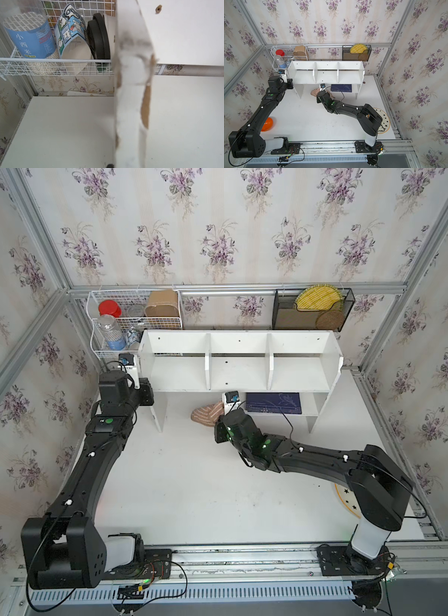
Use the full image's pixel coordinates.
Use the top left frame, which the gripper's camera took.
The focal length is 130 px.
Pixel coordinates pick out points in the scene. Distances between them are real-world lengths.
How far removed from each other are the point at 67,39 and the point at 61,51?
2.5 cm

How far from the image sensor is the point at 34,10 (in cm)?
20.0

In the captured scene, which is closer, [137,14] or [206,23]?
[137,14]

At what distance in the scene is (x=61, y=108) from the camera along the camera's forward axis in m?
0.470

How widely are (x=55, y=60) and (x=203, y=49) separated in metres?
0.221

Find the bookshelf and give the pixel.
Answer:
(129, 99)

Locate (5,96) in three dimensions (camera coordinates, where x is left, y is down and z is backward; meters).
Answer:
(0.323, 0.038, -0.443)

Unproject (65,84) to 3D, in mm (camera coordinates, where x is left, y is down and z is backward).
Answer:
(171, 3, -526)

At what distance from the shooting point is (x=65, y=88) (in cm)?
53.6

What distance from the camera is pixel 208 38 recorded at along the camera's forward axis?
15.9 cm

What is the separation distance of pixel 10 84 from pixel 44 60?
318mm

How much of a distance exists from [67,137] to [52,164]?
0.071 m

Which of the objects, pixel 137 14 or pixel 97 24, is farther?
pixel 97 24

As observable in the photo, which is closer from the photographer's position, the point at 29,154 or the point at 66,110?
the point at 29,154

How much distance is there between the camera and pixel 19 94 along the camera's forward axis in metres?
0.500

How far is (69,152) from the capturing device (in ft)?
1.205

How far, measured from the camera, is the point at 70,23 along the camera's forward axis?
0.729ft

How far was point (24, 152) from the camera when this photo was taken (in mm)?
370
